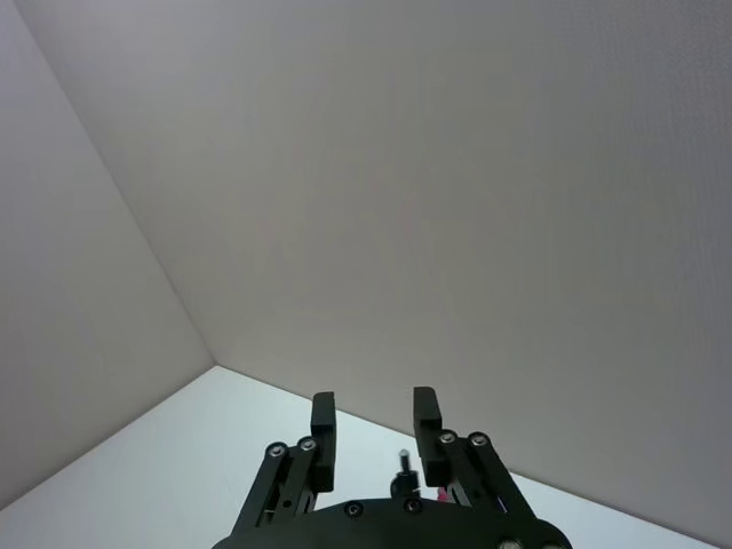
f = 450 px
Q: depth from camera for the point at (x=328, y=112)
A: About 0.339 meters from the camera.
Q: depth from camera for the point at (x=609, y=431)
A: About 0.307 meters from the camera.
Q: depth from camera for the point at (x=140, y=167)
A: About 0.656 meters from the camera.
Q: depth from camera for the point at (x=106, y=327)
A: About 0.762 meters from the camera.
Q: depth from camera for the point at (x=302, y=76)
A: About 0.339 meters from the camera.
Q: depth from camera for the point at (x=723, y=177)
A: About 0.192 meters from the camera.
